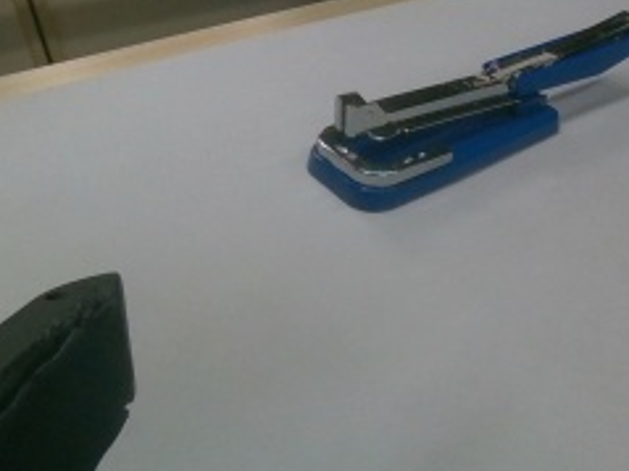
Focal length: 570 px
**Question:** How far apart are the surface at (330, 72) and the surface at (235, 219) in real space, point to point? Tell me briefly.
**Answer:** Roughly 0.164 m.

**Question:** Which is the more distant of the surface at (330, 72) and the surface at (590, 72)? Answer in a sentence.
**Answer:** The surface at (330, 72) is deeper.

**Question:** Is it the case that the surface at (369, 182) is closer to the camera than the surface at (259, 140)?
**Answer:** Yes.

**Question:** For the surface at (235, 219) and the surface at (314, 327), how much farther from the camera is the first? Tell me briefly.
**Answer:** Roughly 0.051 m farther from the camera.

**Question:** Check: the surface at (480, 6) nearer than 0.82 m to camera?
**Answer:** Yes.

